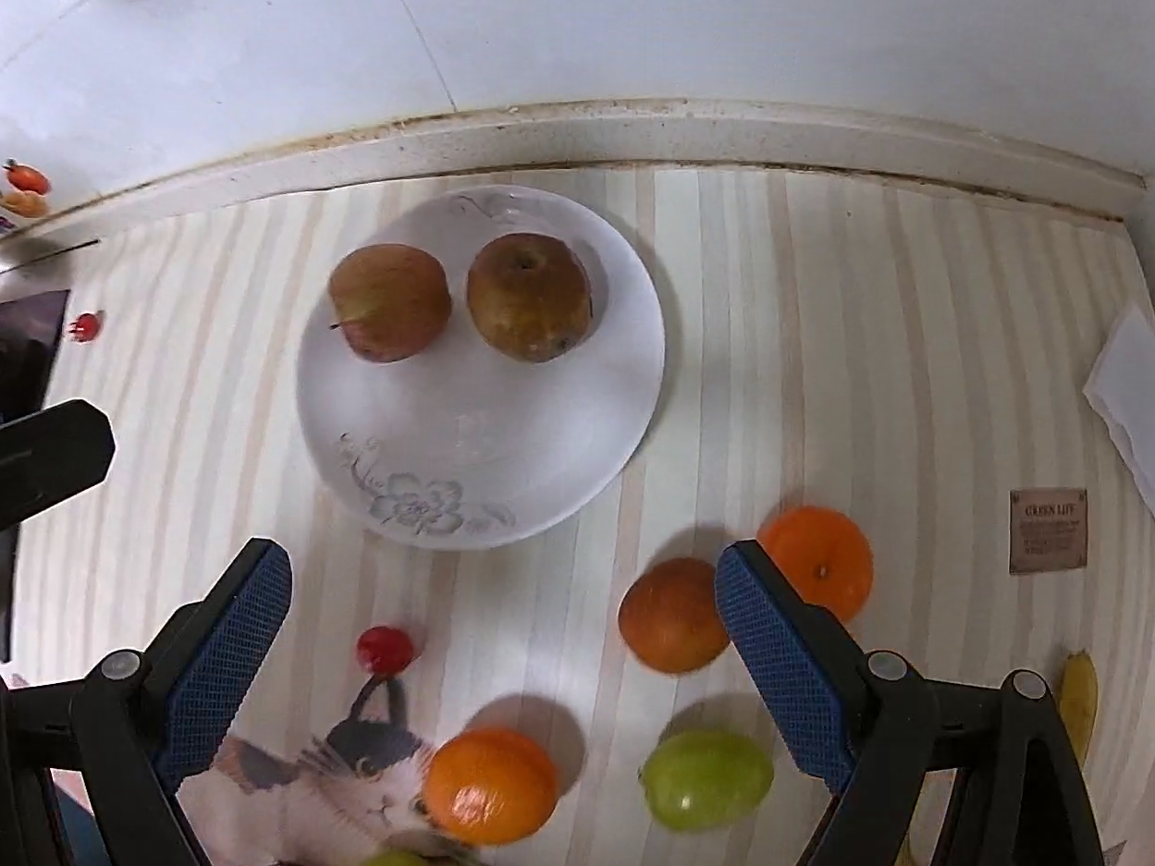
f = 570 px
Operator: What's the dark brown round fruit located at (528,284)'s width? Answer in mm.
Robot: 60 mm.
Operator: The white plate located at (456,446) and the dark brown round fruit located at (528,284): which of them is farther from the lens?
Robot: The white plate.
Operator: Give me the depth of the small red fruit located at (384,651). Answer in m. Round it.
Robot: 0.27 m.
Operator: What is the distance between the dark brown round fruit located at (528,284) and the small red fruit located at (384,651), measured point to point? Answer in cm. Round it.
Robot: 20 cm.
